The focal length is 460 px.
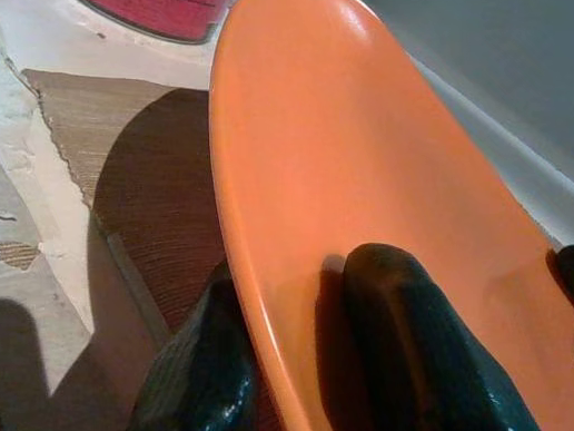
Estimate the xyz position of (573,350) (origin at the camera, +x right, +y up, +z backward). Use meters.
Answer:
(0.120, -0.056, -0.190)

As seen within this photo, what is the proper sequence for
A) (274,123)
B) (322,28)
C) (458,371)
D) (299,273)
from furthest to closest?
(322,28) → (274,123) → (299,273) → (458,371)

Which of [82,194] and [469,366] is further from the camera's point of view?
[82,194]

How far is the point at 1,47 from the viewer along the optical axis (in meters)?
0.165

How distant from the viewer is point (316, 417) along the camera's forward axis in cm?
6.6

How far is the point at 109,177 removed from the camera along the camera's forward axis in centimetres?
13.8

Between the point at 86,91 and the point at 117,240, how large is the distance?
0.076 m

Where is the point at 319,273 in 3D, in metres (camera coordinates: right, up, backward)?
(0.007, -0.013, -0.100)

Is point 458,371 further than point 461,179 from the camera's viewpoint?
No

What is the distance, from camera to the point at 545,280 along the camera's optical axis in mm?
220

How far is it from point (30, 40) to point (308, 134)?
0.422 feet

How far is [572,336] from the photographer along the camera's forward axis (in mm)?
197

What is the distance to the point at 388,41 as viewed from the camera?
205 millimetres

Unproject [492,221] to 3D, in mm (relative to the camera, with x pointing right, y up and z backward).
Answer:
(98, -3, -219)

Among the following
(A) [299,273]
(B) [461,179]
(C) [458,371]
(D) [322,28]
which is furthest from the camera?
(B) [461,179]

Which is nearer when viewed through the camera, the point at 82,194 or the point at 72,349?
the point at 72,349

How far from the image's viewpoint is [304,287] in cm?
9.1

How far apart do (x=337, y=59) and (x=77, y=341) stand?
137 mm

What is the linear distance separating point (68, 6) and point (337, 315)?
22.9cm

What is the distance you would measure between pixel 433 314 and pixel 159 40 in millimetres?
240

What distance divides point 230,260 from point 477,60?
406 millimetres

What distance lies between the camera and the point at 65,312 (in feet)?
0.327

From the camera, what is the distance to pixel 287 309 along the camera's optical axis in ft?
0.263
